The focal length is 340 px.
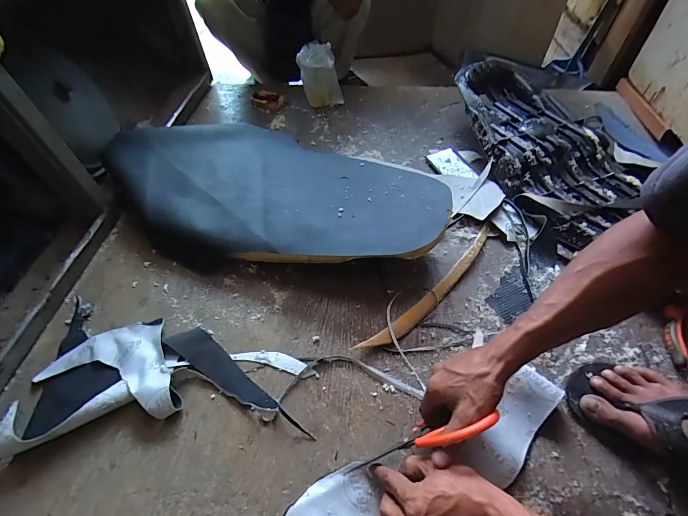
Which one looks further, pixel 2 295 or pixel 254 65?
pixel 254 65

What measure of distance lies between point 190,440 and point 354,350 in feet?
0.85

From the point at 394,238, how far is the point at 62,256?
2.072 ft

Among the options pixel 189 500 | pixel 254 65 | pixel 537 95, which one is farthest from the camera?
pixel 254 65

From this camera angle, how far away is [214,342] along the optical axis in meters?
0.54

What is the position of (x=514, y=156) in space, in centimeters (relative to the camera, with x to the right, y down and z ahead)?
(35.6, -21.3, 70.4)

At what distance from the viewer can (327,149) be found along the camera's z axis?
86.3 centimetres

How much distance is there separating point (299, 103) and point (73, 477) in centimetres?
93.7

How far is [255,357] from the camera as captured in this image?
0.53 m

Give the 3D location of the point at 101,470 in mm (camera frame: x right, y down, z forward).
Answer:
(-322, 282, 447)

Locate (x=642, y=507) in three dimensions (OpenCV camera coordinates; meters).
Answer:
(0.357, 0.298, 0.403)

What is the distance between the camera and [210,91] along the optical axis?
1.01 metres

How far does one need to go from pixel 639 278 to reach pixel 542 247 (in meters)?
0.29

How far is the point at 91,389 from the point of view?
51.2cm

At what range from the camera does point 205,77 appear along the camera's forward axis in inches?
37.82

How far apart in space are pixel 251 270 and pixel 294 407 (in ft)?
0.85

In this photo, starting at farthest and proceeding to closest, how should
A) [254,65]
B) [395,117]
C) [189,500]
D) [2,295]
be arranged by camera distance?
[254,65] → [395,117] → [2,295] → [189,500]

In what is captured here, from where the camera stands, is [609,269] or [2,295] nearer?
[609,269]

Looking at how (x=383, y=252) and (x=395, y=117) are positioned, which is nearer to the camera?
(x=383, y=252)

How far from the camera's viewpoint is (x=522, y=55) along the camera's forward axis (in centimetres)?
120.2

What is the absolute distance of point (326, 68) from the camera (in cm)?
90.3

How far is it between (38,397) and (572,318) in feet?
2.43

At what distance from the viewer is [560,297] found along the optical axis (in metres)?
0.37
